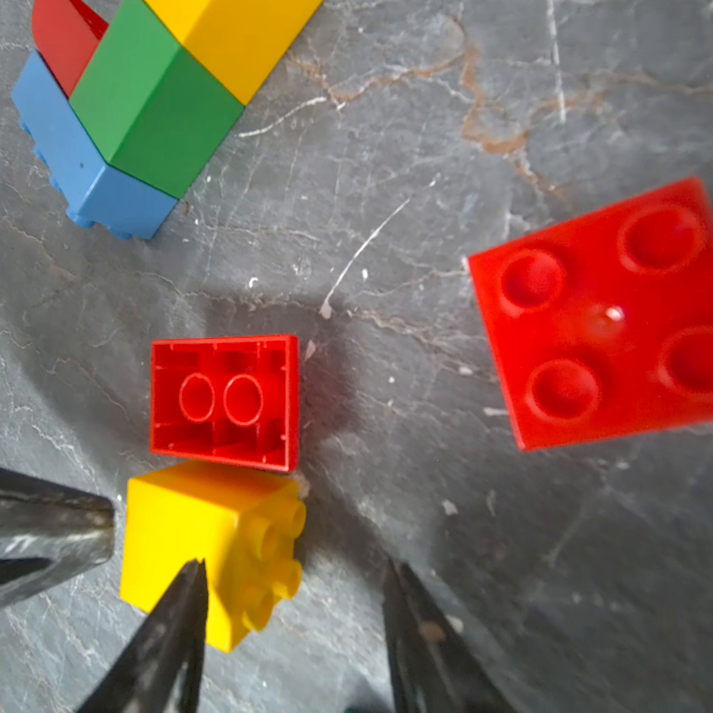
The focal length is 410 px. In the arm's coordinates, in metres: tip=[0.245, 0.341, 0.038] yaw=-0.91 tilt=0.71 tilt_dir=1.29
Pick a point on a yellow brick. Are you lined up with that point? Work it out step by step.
Yellow brick: pixel (203, 545)
Where the gripper would land if it went straight down: (344, 543)
Gap right in the picture ≈ -0.025 m
Gap up in the picture ≈ 0.005 m
Picture right, in the arm's axes = (cos(yaw), sin(yaw)) = (cos(-0.91), sin(-0.91)) = (0.614, -0.790)
Picture up, in the arm's axes = (-sin(yaw), cos(yaw)) = (0.790, 0.614)
Move = gap right × picture right + gap up × picture up = -0.025 × (0.614, -0.790) + 0.005 × (0.790, 0.614) = (-0.011, 0.023) m
Goal = tip + move = (0.245, 0.341) + (-0.011, 0.023) = (0.234, 0.364) m
Distance to move = √((-0.011)² + 0.023²) = 0.025 m
Lined up (within 0.02 m)? 0.025 ≥ 0.02, so no
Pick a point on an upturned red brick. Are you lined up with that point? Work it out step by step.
Upturned red brick: pixel (224, 403)
Where the gripper would land if it went straight down: (344, 543)
Gap right in the picture ≈ -0.026 m
Gap up in the picture ≈ 0.037 m
Picture right, in the arm's axes = (cos(yaw), sin(yaw)) = (cos(-0.91), sin(-0.91)) = (0.614, -0.790)
Picture up, in the arm's axes = (-sin(yaw), cos(yaw)) = (0.790, 0.614)
Move = gap right × picture right + gap up × picture up = -0.026 × (0.614, -0.790) + 0.037 × (0.790, 0.614) = (0.013, 0.043) m
Goal = tip + move = (0.245, 0.341) + (0.013, 0.043) = (0.258, 0.384) m
Distance to move = √(0.013² + 0.043²) = 0.045 m
Lined up (within 0.02 m)? 0.045 ≥ 0.02, so no
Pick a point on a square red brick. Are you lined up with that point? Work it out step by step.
Square red brick: pixel (618, 314)
Where the gripper would land if it went straight down: (344, 543)
Gap right in the picture ≈ 0.058 m
Gap up in the picture ≈ 0.051 m
Picture right, in the arm's axes = (cos(yaw), sin(yaw)) = (cos(-0.91), sin(-0.91)) = (0.614, -0.790)
Picture up, in the arm's axes = (-sin(yaw), cos(yaw)) = (0.790, 0.614)
Move = gap right × picture right + gap up × picture up = 0.058 × (0.614, -0.790) + 0.051 × (0.790, 0.614) = (0.076, -0.015) m
Goal = tip + move = (0.245, 0.341) + (0.076, -0.015) = (0.321, 0.326) m
Distance to move = √(0.076² + (-0.015)²) = 0.077 m
Lined up (within 0.02 m)? 0.077 ≥ 0.02, so no
